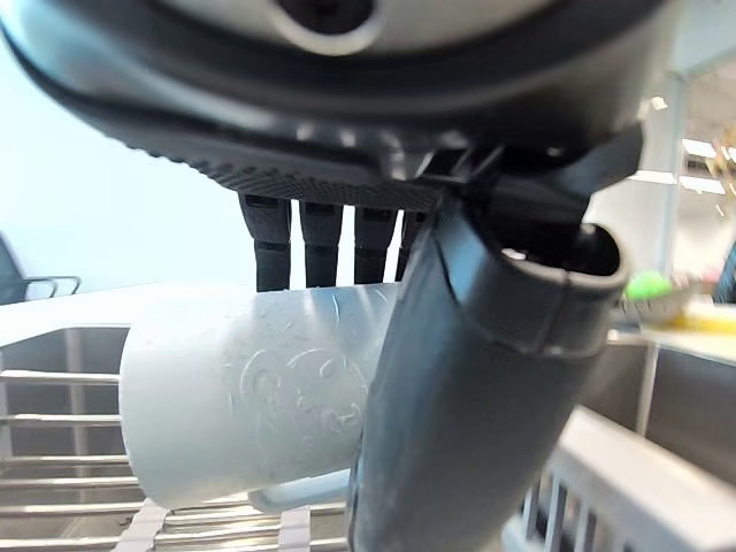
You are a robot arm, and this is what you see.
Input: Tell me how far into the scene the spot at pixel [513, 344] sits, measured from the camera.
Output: 0.052 metres
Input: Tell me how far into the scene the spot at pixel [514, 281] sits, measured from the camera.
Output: 0.048 metres
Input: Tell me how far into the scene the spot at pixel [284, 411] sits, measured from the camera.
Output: 0.097 metres
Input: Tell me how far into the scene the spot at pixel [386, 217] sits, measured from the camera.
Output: 0.119 metres
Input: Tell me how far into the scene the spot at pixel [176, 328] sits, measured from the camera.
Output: 0.103 metres
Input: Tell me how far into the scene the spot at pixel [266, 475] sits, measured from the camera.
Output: 0.097 metres
